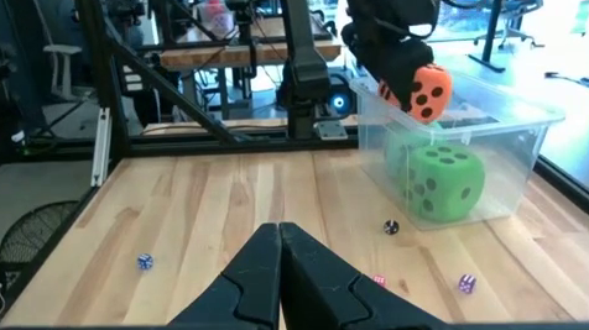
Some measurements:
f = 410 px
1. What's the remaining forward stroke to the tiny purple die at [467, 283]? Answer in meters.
0.27m
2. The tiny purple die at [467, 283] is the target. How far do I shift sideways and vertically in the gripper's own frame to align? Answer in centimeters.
23cm right, 20cm down
